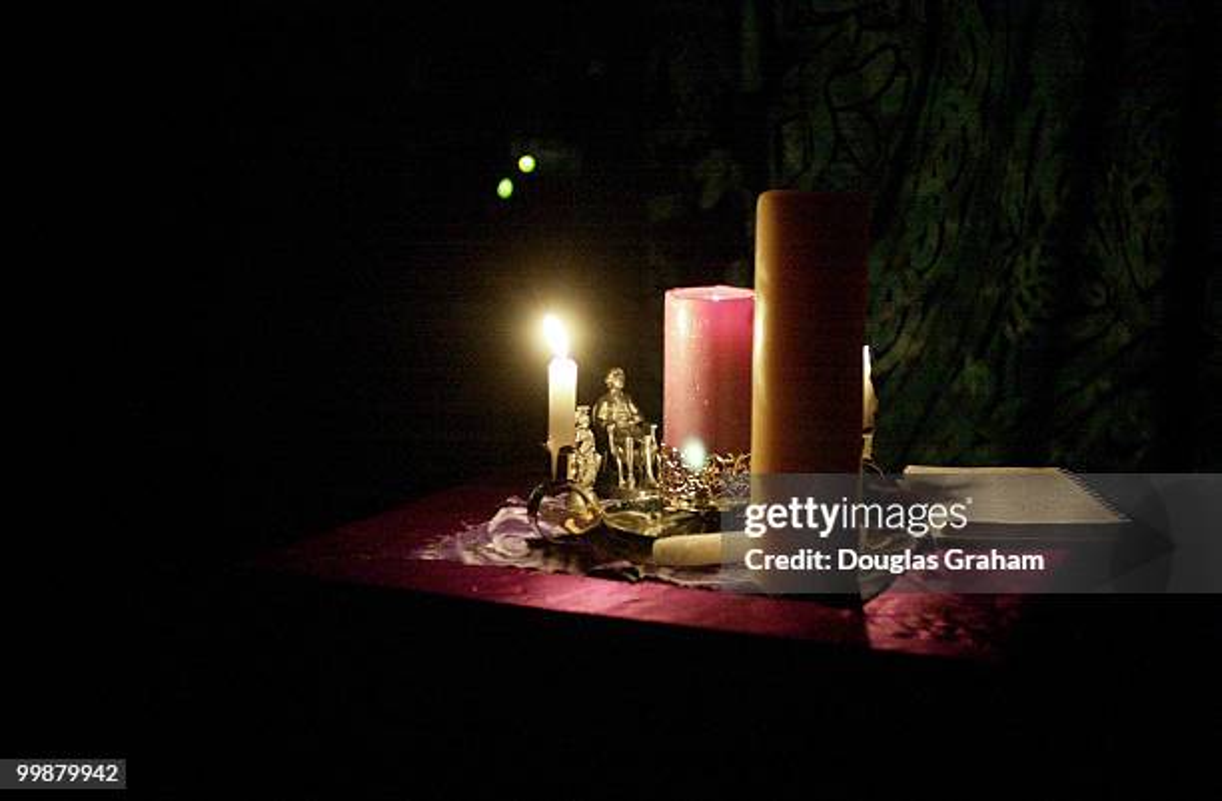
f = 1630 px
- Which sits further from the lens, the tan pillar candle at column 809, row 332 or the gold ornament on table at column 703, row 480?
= gold ornament on table
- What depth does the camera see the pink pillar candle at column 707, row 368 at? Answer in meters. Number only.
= 1.24
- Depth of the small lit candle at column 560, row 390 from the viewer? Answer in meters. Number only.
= 1.28
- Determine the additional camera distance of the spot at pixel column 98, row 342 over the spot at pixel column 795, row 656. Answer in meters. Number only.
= 0.42
